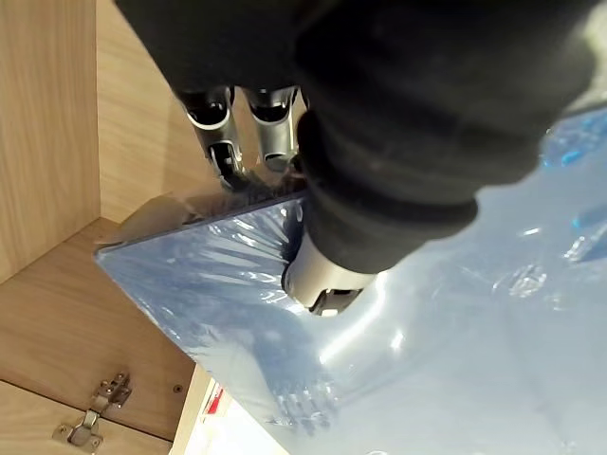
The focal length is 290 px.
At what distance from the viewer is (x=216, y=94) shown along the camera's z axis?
102 millimetres

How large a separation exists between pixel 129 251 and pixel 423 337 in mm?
129

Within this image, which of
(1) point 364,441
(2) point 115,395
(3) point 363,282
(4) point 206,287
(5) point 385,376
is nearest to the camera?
(3) point 363,282

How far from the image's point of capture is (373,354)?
0.139 metres

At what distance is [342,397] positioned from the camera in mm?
156

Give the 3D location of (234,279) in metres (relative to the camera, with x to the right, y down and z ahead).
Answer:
(-0.030, 0.017, 0.110)

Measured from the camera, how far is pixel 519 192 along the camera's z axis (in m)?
0.097

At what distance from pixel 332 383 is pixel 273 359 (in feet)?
0.117

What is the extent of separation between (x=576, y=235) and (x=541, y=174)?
30 millimetres

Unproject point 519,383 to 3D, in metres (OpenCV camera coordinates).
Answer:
(0.103, 0.074, 0.143)

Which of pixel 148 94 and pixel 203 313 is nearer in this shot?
pixel 203 313

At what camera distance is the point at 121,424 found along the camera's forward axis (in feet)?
1.391

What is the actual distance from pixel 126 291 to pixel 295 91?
11.0cm

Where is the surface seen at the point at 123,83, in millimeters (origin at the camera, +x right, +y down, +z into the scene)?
(-326, -262, 496)

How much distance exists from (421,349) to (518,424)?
0.086m

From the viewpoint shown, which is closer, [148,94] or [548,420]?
[548,420]

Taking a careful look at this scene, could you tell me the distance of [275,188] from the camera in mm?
103

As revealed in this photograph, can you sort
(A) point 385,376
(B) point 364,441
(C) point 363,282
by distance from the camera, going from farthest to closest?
(B) point 364,441
(A) point 385,376
(C) point 363,282

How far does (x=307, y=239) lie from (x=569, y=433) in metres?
0.206

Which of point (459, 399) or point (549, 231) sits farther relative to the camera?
point (459, 399)

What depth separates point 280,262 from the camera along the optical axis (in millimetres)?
106

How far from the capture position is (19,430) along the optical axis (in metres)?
0.363

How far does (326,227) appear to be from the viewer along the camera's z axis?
0.072 m
